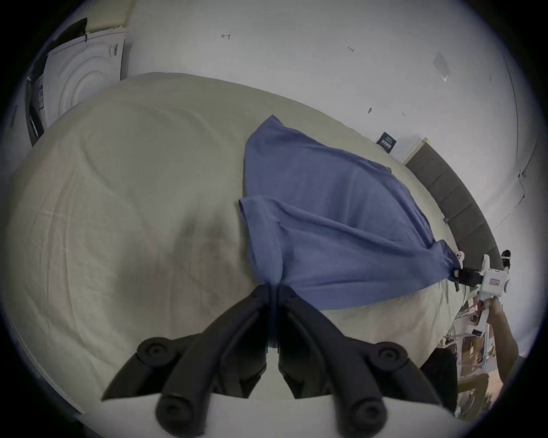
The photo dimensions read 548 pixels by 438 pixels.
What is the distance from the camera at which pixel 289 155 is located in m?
0.289

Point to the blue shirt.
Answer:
[323,218]

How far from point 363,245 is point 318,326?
0.696 feet

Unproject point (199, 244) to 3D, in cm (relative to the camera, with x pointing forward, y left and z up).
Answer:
(14.7, 7.4, -2.5)

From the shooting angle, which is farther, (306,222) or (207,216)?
(306,222)

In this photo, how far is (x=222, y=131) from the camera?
10.34 inches

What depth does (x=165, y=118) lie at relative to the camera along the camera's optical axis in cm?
23.2

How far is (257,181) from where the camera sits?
0.738 ft

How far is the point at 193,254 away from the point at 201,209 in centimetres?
5.2

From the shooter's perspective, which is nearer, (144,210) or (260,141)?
(144,210)

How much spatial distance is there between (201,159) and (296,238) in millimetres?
170

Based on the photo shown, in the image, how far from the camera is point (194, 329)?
0.348ft

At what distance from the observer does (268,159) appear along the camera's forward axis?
26.1cm

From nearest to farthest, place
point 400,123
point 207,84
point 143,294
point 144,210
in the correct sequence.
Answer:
1. point 143,294
2. point 144,210
3. point 207,84
4. point 400,123

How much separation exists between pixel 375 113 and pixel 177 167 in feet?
4.015

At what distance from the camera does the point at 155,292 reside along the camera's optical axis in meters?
0.108

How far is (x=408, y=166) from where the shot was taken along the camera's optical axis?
100.8cm

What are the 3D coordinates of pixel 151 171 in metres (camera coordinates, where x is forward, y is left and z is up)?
(0.162, 0.157, 0.062)
